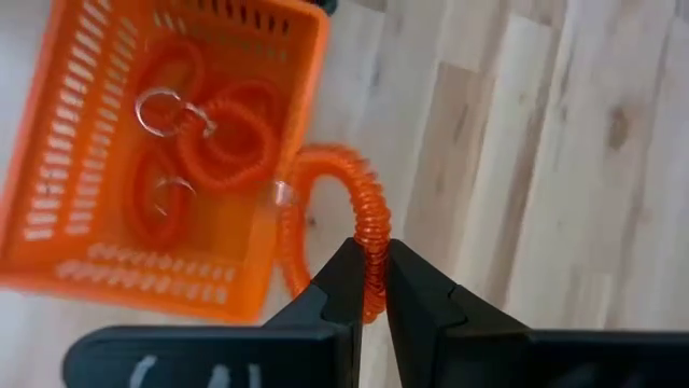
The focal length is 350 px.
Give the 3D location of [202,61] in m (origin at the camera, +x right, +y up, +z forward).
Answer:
(-0.082, 0.077, 0.197)

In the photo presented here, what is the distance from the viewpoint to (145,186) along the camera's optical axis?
7.92 inches

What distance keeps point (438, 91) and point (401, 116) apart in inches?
1.34

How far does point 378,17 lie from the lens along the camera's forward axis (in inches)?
9.16

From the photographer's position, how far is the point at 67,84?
6.29 inches

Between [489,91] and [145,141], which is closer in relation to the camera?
[145,141]

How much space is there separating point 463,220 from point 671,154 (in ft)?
0.644

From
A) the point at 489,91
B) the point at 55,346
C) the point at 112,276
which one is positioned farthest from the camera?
the point at 489,91

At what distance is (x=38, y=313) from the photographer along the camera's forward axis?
195 mm

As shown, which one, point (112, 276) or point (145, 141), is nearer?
point (112, 276)

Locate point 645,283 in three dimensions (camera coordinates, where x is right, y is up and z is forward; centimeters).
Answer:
(24.2, -7.0, 28.0)

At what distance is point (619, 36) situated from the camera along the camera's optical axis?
0.899 feet

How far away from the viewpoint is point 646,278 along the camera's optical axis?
0.918 ft

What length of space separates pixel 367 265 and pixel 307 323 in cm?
4.2

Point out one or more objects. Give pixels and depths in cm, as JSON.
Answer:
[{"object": "orange basket", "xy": [65, 183], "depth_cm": 17.1}, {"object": "orange-red spring keychain", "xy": [324, 217], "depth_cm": 22.6}]

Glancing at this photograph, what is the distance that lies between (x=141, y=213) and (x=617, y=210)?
1.121 feet

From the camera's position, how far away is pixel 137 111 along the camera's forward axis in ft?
0.613

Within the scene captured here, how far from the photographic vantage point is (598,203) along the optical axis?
0.270 meters
